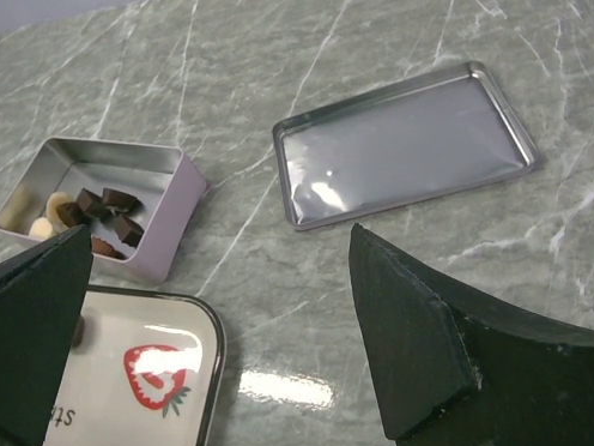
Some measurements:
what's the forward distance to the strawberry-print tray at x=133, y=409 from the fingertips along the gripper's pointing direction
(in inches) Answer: 0.4 in.
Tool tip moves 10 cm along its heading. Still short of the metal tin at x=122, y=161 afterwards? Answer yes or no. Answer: Yes.
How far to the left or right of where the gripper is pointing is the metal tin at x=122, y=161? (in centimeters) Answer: Left by 11.5 cm.
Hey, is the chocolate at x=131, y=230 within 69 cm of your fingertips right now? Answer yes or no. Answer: Yes.
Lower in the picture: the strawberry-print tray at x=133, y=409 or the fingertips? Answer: The strawberry-print tray at x=133, y=409.
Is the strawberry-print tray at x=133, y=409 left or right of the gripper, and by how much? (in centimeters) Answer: Left by 7.1 cm.
